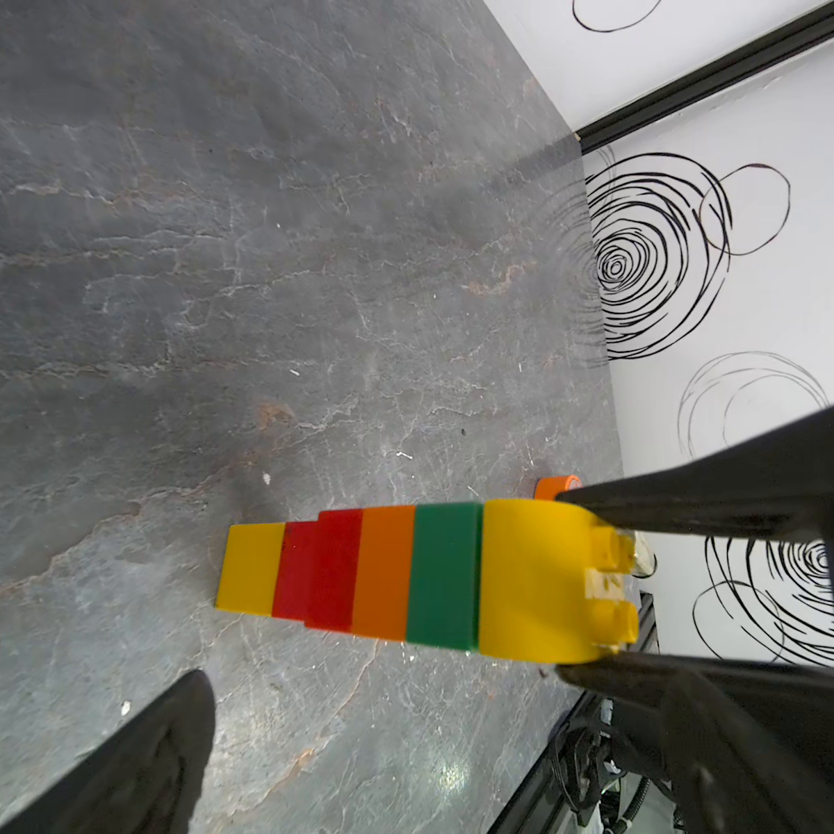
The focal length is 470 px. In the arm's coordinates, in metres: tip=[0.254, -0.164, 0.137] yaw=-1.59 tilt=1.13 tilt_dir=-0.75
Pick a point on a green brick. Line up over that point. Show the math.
Green brick: at (444, 568)
Spot straight below the gripper: (146, 633)
Gap right in the image ≈ 0.010 m
Gap up in the image ≈ 0.021 m
Image right, in the arm's axes = (cos(yaw), sin(yaw)) = (cos(-1.59), sin(-1.59)) = (-0.019, -1.000)
Image up, in the arm's axes = (-sin(yaw), cos(yaw)) = (1.000, -0.019)
Move = gap right × image right + gap up × image up = 0.010 × (-0.019, -1.000) + 0.021 × (1.000, -0.019) = (0.021, -0.010) m
New position = tip + move = (0.254, -0.164) + (0.021, -0.010) = (0.275, -0.174) m
Length of the move = √(0.021² + (-0.010)²) = 0.023 m
Lined up before moving (within 0.02 m)? 0.023 ≥ 0.02, so no
